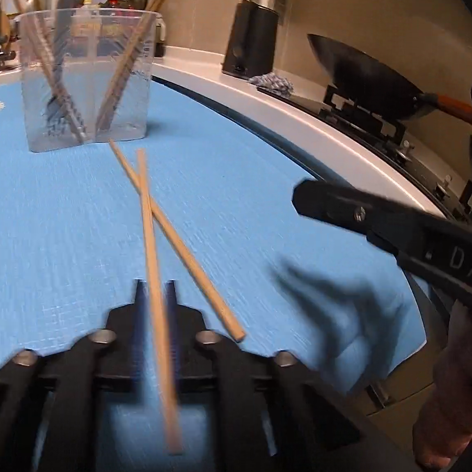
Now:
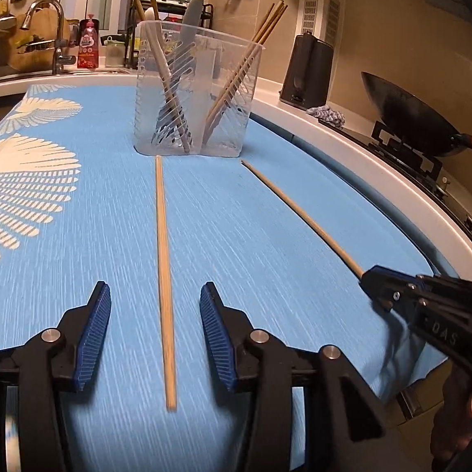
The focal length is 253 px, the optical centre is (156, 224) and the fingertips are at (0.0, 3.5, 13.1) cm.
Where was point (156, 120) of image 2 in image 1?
[43, 113]
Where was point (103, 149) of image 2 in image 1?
out of view
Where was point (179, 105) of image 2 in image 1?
[64, 93]
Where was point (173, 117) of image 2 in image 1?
[59, 106]
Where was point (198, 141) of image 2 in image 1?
[92, 128]
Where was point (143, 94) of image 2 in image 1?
[26, 88]
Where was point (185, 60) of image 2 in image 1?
[62, 45]
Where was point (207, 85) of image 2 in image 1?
[103, 66]
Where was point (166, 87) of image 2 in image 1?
[50, 76]
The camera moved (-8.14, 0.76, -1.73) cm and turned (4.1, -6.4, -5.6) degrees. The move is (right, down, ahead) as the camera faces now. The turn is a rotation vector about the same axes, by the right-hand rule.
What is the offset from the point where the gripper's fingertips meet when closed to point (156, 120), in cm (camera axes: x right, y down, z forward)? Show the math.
Match in image 1: (43, 113)
Lens distortion: too large to triangulate
Depth by eye: about 26.5 cm
Right of the camera: about 0.0 cm
Down from the camera: about -11.6 cm
Offset = (right, down, depth) - fingertips = (0.0, -11.6, 26.5) - (0.0, 3.5, 13.1) = (0.0, -15.1, 13.4) cm
Between the fingers? no
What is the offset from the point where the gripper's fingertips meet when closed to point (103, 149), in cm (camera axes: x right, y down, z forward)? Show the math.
Match in image 1: out of view, so can't triangulate
Depth by eye: about 28.4 cm
Right of the camera: about -6.3 cm
Down from the camera: about -8.8 cm
Offset = (right, down, depth) - fingertips = (-6.3, -8.8, 28.4) - (0.0, 3.5, 13.1) = (-6.3, -12.3, 15.3) cm
Between the fingers? no
